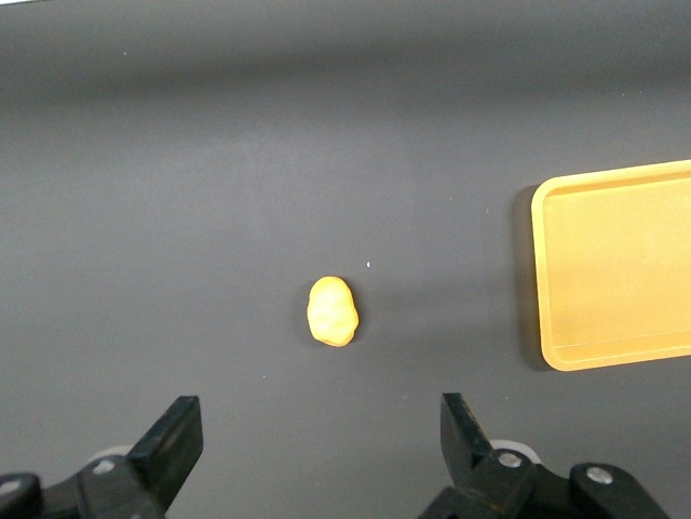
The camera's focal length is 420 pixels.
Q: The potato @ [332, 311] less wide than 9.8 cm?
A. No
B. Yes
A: B
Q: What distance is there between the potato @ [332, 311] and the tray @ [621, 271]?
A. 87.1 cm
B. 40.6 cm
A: B
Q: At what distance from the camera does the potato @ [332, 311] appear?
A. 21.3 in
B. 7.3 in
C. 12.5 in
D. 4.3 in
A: A
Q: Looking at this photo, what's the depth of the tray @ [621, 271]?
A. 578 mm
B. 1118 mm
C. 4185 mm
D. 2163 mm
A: A
